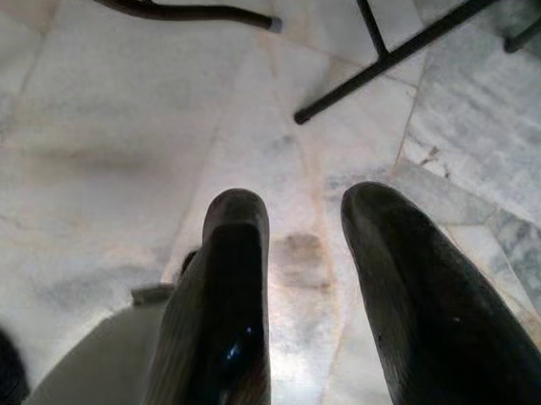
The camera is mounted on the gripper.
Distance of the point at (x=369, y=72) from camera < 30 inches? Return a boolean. true
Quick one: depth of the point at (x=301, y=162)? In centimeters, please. About 63.6 centimeters.
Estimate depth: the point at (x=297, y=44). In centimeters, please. About 64.1 centimeters from the camera.
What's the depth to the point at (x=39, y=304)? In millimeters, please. That's 593 millimeters.
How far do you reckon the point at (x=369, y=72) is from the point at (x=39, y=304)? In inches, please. Estimated: 23.3 inches.
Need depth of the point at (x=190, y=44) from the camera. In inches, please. Roughly 24.6 inches from the viewpoint.
